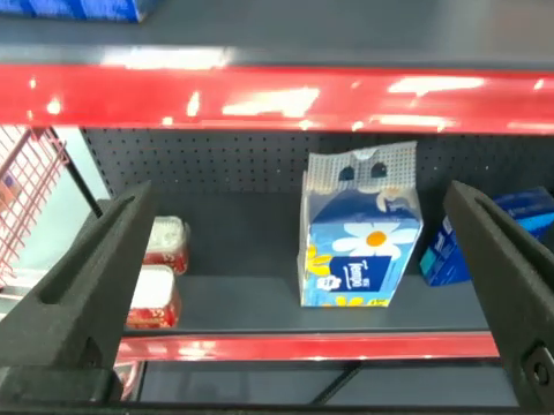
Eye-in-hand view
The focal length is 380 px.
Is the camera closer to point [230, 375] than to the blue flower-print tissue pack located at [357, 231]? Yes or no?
No.
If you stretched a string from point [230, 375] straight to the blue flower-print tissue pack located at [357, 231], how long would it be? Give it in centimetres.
61.5 centimeters.
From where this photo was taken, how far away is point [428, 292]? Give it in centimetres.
61.1 centimeters.
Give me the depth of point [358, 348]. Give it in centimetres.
57.0 centimeters.
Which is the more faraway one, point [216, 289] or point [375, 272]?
Point [216, 289].
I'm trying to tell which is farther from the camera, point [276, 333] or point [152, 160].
Point [152, 160].
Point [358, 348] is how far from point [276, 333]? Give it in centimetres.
12.5 centimeters.
